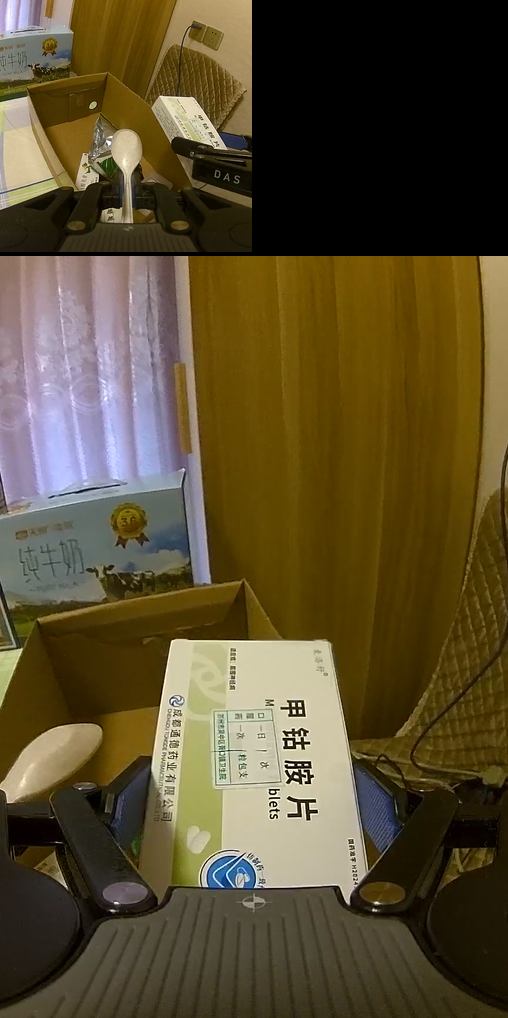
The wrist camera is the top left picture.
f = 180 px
[request] Relative to the camera, is the medicine box seen at (184, 120) nearer than the small white packet seen at (87, 174)?
(A) Yes (B) No
[reply] (A)
[request] Measure the straight-line distance from the open cardboard box seen at (63, 99) to the small white packet seen at (87, 174).
(A) 12.4 in (B) 4.9 in (C) 7.8 in (D) 19.7 in
[reply] (C)
[request] Now determine: the open cardboard box seen at (63, 99) or the pale speckled spoon seen at (126, 149), which is farther from the camera?
(A) the open cardboard box (B) the pale speckled spoon
[reply] (A)
[request] closest to cam between point (150, 74) and the silver foil pouch seen at (103, 134)?
(A) point (150, 74) (B) the silver foil pouch seen at (103, 134)
[reply] (B)
[request] please estimate depth for point (153, 196)
(A) 1.8 in (B) 3.8 in
[reply] (B)
